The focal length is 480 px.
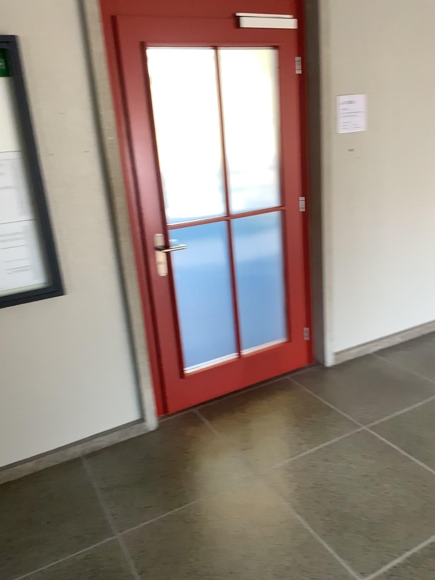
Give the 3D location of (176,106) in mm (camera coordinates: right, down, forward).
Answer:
(-204, -908, 2479)

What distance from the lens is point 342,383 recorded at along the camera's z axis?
3.04 m

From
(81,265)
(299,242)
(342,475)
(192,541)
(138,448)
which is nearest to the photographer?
(192,541)

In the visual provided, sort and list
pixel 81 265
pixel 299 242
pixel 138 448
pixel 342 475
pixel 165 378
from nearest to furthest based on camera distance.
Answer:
pixel 342 475 < pixel 81 265 < pixel 138 448 < pixel 165 378 < pixel 299 242

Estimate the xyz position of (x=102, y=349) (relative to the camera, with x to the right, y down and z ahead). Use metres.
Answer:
(-0.60, 0.34, 2.53)

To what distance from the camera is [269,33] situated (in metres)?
2.64

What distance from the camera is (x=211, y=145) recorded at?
2607 mm

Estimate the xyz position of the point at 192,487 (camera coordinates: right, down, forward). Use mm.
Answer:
(-110, 937, 2225)

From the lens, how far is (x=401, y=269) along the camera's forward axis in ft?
11.1

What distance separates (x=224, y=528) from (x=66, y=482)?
83cm

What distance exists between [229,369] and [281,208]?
104 cm

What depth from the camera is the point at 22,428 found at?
2.41 meters

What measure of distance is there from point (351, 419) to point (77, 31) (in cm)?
235

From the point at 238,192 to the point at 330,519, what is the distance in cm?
172

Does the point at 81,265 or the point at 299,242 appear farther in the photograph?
the point at 299,242

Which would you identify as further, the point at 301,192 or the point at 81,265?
the point at 301,192

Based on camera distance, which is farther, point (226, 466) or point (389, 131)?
point (389, 131)

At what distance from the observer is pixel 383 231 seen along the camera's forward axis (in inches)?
129

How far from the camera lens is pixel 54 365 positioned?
242cm

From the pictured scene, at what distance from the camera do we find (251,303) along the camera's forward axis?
2979 mm

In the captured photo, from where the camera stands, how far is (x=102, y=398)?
258 centimetres

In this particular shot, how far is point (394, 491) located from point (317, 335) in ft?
4.12

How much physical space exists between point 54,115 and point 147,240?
29.2 inches
